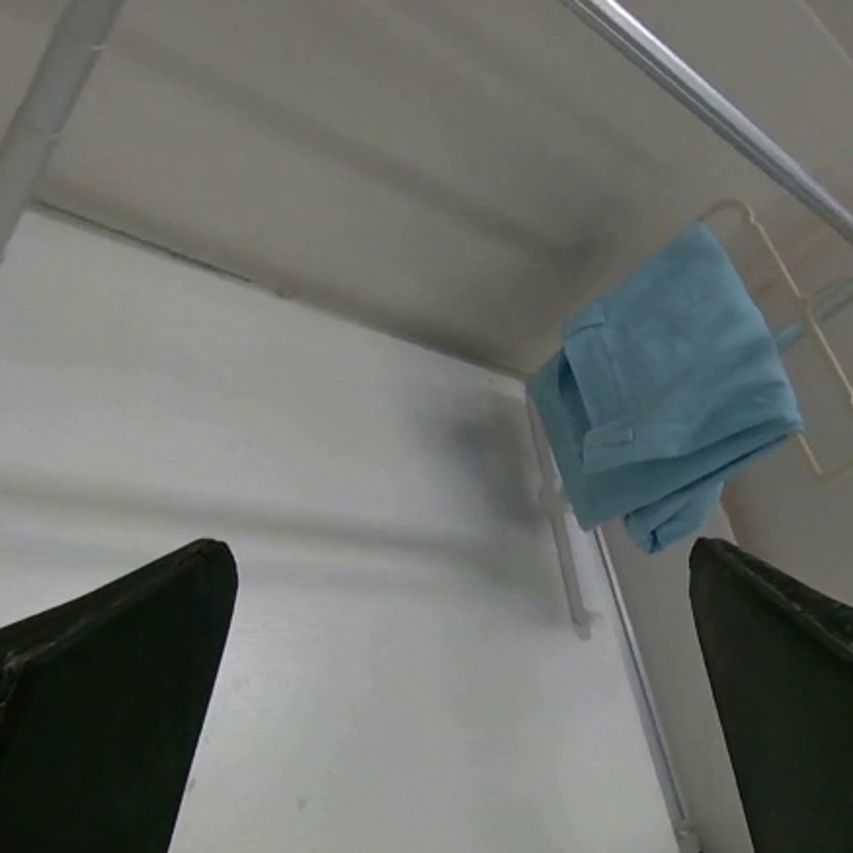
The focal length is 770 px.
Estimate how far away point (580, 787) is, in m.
0.805
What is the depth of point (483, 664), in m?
0.796
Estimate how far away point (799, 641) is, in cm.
9.8
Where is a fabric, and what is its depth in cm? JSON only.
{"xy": [664, 395], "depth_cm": 78.0}
